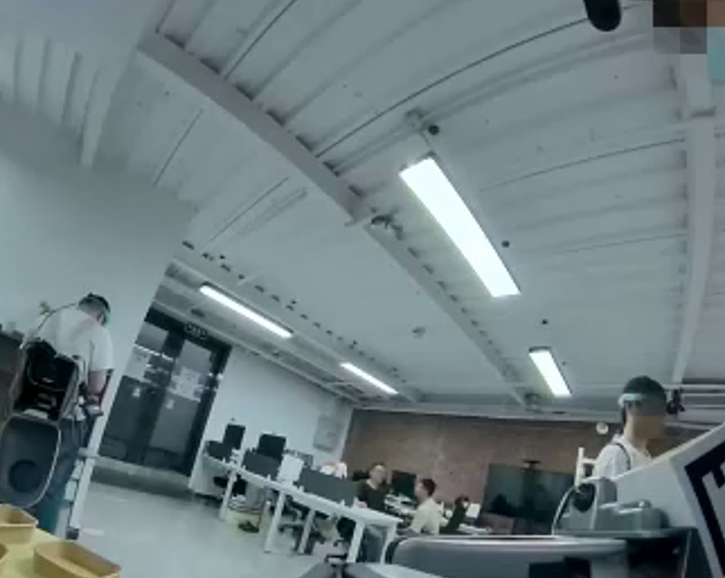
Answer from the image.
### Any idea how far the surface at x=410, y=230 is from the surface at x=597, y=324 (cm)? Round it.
200 centimetres.

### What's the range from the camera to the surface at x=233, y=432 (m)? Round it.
4.22 metres.

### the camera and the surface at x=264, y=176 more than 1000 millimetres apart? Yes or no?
Yes.

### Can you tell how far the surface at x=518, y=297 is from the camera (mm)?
2993 millimetres.

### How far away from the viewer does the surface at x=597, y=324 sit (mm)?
2942 millimetres.

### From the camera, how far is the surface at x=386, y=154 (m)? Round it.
2.17 metres.

